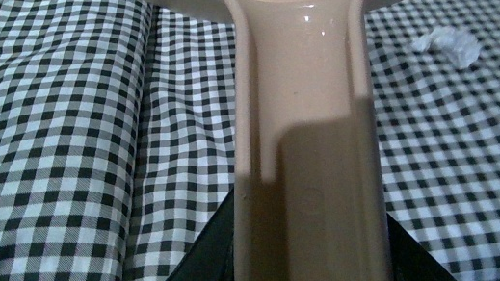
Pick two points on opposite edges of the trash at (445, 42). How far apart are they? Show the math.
True span ≈ 7.8 cm
Endpoints: (425, 34), (478, 56)
Span in the image = √((478 − 425)² + (56 − 34)²) = 57 px
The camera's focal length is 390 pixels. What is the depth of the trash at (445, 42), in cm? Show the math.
Depth = focal length × true span / span in the image = 390 × 7.8 / 57 = 53.4 cm
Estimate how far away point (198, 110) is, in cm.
46.7
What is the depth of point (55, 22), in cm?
46.9
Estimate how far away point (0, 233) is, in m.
0.281
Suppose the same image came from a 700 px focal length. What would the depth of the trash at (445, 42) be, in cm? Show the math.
Depth = focal length × true span / span in the image = 700 × 7.8 / 57 = 95.8 cm
